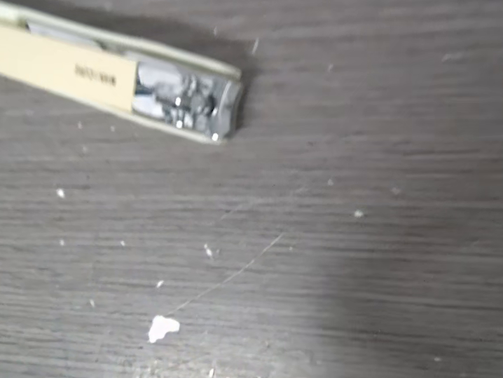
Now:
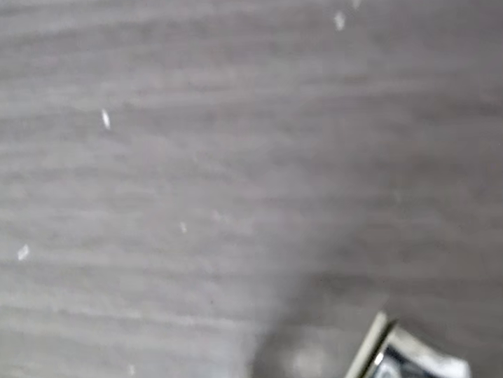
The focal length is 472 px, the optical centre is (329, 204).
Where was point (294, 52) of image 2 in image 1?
out of view
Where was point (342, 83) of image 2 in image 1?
out of view
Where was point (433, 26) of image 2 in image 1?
out of view
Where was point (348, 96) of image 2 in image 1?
out of view
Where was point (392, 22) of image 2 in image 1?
out of view
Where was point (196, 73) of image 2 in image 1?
out of view
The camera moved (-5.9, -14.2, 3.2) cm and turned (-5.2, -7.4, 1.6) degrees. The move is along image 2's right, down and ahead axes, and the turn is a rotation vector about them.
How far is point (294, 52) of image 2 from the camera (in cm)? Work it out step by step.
In image 1: out of view, so can't triangulate
Estimated depth ≈ 8.9 cm
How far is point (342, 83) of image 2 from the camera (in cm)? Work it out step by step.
In image 1: out of view, so can't triangulate
Estimated depth ≈ 8.8 cm
